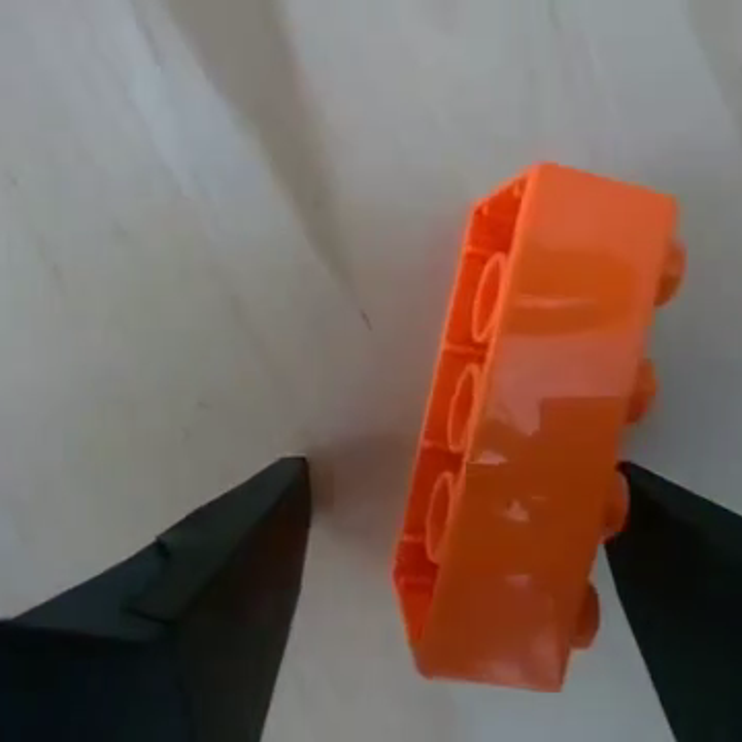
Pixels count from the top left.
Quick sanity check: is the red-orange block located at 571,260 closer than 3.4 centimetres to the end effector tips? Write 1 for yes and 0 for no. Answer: 0
